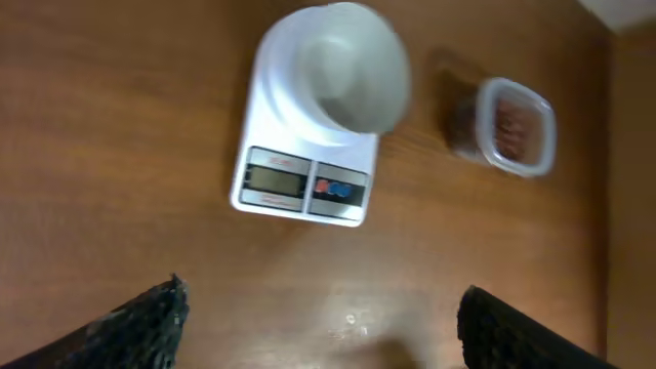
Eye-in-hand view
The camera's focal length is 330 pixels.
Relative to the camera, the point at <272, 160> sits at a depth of 31.4 cm.
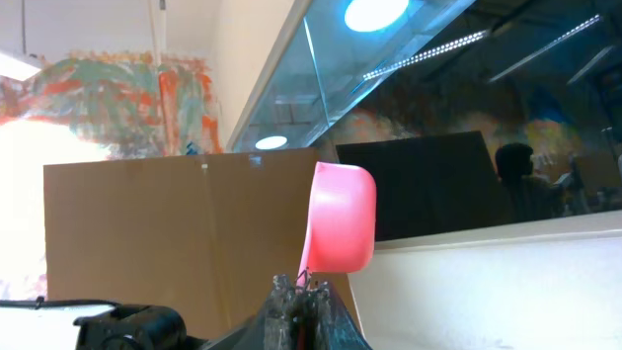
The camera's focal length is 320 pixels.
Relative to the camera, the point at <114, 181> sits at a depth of 86.8 cm.
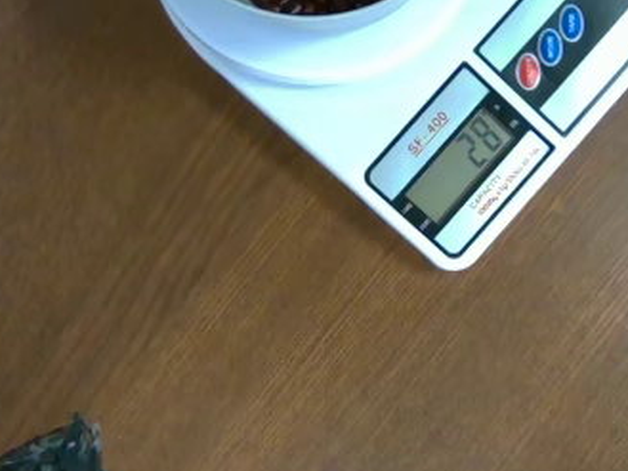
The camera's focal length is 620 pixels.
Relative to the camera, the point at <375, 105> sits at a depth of 26.8 cm.
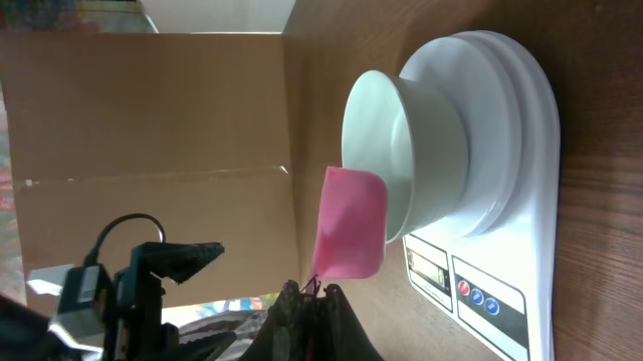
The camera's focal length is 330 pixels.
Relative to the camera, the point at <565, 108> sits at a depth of 17.9 cm.
